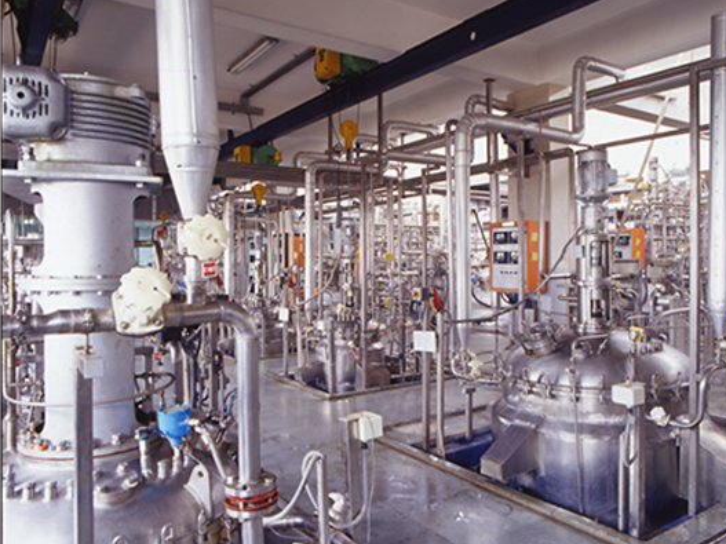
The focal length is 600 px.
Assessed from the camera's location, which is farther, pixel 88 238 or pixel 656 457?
pixel 656 457

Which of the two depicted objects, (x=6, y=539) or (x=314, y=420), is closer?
(x=6, y=539)

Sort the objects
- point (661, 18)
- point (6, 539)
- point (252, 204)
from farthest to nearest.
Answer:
point (252, 204)
point (661, 18)
point (6, 539)

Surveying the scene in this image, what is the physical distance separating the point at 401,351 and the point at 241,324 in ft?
16.5

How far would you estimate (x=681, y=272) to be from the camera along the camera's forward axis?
8.26 m

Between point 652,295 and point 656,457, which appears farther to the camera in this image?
point 652,295

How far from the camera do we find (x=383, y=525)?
10.5 feet

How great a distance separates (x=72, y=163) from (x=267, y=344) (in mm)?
6920

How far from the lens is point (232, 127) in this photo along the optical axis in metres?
8.70

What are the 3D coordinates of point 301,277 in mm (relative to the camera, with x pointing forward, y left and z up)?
(9187, 938, -86)

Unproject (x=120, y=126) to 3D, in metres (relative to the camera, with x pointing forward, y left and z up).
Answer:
(2.44, 0.97, 0.58)

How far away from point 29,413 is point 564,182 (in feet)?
17.4

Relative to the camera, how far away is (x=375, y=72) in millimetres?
5537

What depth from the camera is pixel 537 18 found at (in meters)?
4.09

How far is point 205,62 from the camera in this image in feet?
6.24

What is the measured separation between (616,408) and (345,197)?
6238mm

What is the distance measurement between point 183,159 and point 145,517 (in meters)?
1.31

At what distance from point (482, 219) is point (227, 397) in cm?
1339

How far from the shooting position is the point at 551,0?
3957 mm

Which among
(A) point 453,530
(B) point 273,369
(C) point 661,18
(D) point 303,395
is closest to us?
(A) point 453,530

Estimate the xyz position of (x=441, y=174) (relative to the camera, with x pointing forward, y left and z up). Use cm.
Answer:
(736, -97, 120)

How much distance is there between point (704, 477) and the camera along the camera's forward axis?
341 centimetres

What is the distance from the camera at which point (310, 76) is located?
278 inches
